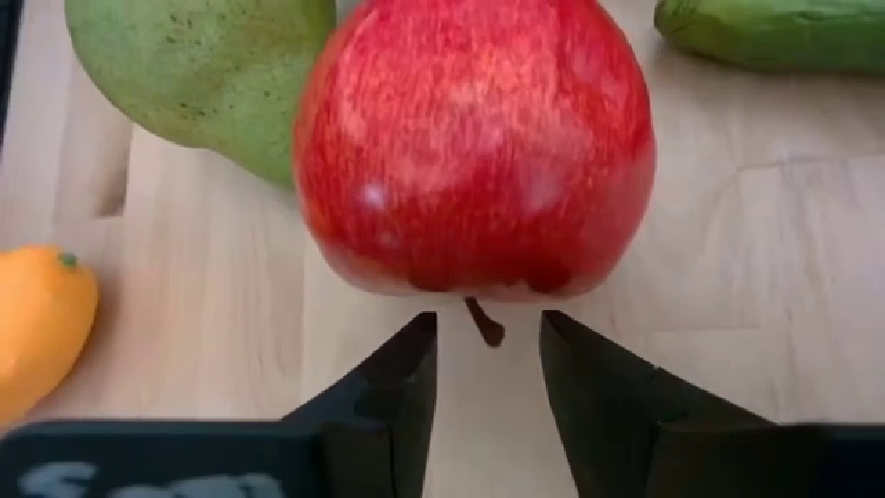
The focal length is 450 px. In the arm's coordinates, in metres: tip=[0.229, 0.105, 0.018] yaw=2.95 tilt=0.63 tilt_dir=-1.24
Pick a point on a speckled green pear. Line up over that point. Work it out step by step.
Speckled green pear: pixel (208, 76)
Where the gripper would land: (511, 328)
Offset right in the picture ~ -0.071 m
Offset up in the picture ~ 0.068 m
Picture right, in the arm's axes = (cos(yaw), sin(yaw)) = (cos(2.95), sin(2.95)) = (-0.982, 0.190)
Picture up, in the arm's axes = (-sin(yaw), cos(yaw)) = (-0.190, -0.982)
Move = offset right * picture right + offset up * picture up = -0.071 * (-0.982, 0.190) + 0.068 * (-0.190, -0.982) = (0.057, -0.080) m
Target = tip + move = (0.229, 0.105) + (0.057, -0.080) = (0.286, 0.025) m
Distance to move = sqrt(0.057**2 + (-0.080)**2) = 0.098 m
Lined up already (within 0.02 m)? 0.098 >= 0.02, so no
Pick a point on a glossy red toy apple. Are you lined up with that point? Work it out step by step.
Glossy red toy apple: pixel (474, 145)
Where the gripper would land: (511, 328)
Offset right in the picture ~ 0.010 m, after correcting for the viewing angle (in raw pixels, the point is left of the landing spot)
Offset up in the picture ~ 0.028 m
Picture right, in the arm's axes = (cos(yaw), sin(yaw)) = (cos(2.95), sin(2.95)) = (-0.982, 0.190)
Picture up, in the arm's axes = (-sin(yaw), cos(yaw)) = (-0.190, -0.982)
Move = offset right * picture right + offset up * picture up = 0.010 * (-0.982, 0.190) + 0.028 * (-0.190, -0.982) = (-0.015, -0.026) m
Target = tip + move = (0.229, 0.105) + (-0.015, -0.026) = (0.214, 0.079) m
Distance to move = sqrt((-0.015)**2 + (-0.026)**2) = 0.030 m
Lined up (within 0.02 m)? 0.030 >= 0.02, so no
